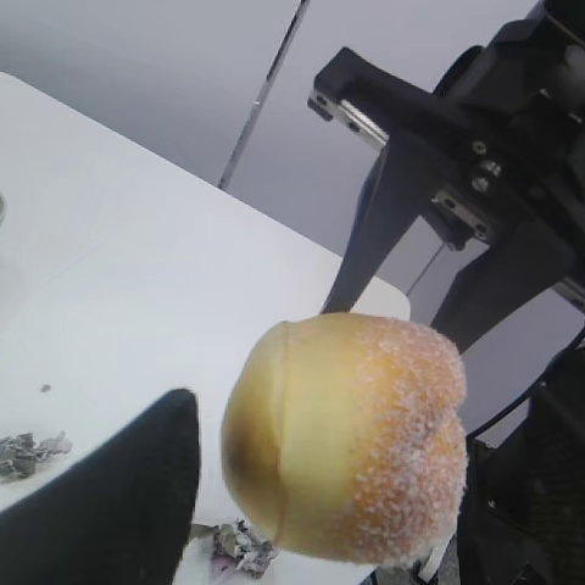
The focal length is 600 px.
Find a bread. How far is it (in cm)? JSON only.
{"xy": [344, 435], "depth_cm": 10.6}
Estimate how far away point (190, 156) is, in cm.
87.8
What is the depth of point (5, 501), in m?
0.359
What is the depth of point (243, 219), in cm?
73.2
